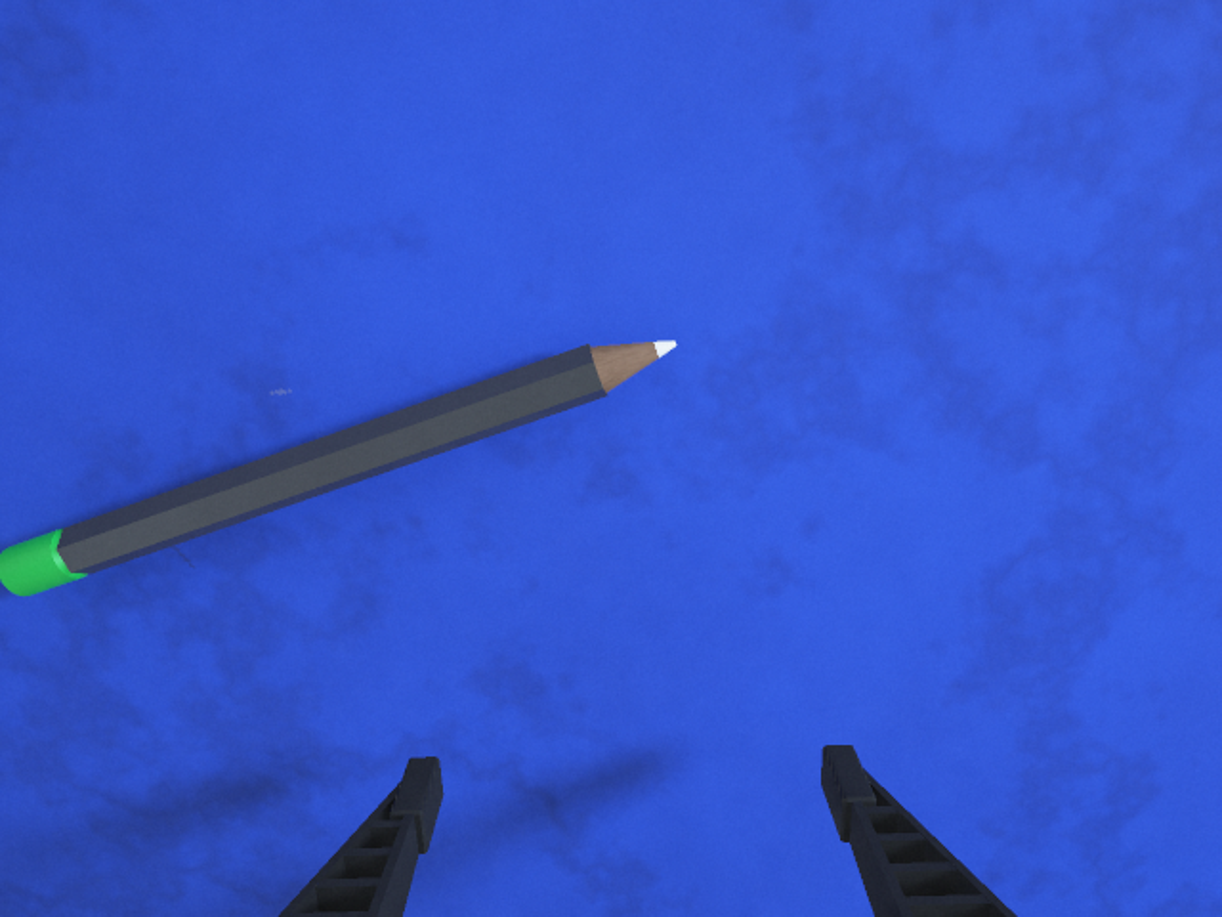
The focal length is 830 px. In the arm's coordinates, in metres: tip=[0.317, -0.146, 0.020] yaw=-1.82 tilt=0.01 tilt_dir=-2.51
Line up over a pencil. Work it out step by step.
Pencil: at (325, 465)
Going straight down, the gripper lands at: (628, 710)
Error right in the picture ≈ -0.054 m
Error up in the picture ≈ 0.062 m
Picture right, in the arm's axes = (cos(yaw), sin(yaw)) = (cos(-1.82), sin(-1.82)) = (-0.247, -0.969)
Picture up, in the arm's axes = (-sin(yaw), cos(yaw)) = (0.969, -0.247)
Move = error right × picture right + error up × picture up = -0.054 × (-0.247, -0.969) + 0.062 × (0.969, -0.247) = (0.073, 0.037) m
New position = tip + move = (0.317, -0.146) + (0.073, 0.037) = (0.390, -0.109) m
Distance to move = √(0.073² + 0.037²) = 0.082 m
Lined up before the move (within 0.02 m)? 0.082 ≥ 0.02, so no
